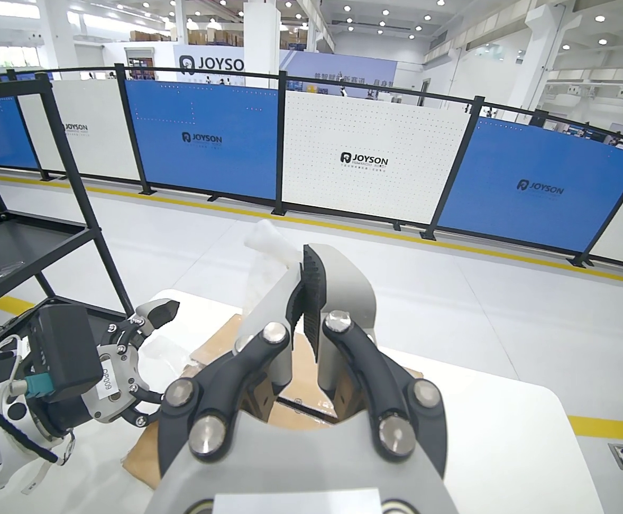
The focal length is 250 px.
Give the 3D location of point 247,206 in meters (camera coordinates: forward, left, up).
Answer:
(2.512, 0.641, 0.449)

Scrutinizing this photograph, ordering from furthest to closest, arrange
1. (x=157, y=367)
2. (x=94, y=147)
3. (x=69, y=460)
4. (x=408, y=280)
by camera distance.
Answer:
(x=94, y=147) → (x=408, y=280) → (x=157, y=367) → (x=69, y=460)

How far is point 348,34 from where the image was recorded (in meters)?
5.70

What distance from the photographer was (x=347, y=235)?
7.204 ft

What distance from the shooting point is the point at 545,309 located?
165.6cm

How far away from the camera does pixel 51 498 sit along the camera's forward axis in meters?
0.34

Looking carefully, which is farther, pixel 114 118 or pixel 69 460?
pixel 114 118

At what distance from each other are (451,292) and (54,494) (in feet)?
6.23

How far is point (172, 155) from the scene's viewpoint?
2370mm

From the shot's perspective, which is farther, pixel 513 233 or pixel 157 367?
pixel 513 233

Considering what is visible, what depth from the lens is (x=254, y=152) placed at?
2264mm

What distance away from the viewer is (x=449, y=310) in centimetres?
156.4

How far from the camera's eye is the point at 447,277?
1.84 m

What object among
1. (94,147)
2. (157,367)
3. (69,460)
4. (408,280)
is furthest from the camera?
(94,147)

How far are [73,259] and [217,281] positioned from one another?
0.97 meters

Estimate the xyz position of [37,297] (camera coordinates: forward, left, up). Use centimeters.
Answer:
(133.0, 150.0, -22.5)

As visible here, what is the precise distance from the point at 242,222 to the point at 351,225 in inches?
38.51

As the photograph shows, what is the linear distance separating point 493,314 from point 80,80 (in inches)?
145.99

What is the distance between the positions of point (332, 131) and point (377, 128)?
1.196 feet

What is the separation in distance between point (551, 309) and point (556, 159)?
1.14 metres

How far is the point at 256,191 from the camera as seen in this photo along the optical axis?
2.46 metres

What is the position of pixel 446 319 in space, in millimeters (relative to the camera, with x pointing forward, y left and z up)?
(1494, -786, -392)

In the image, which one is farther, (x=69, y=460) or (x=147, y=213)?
(x=147, y=213)
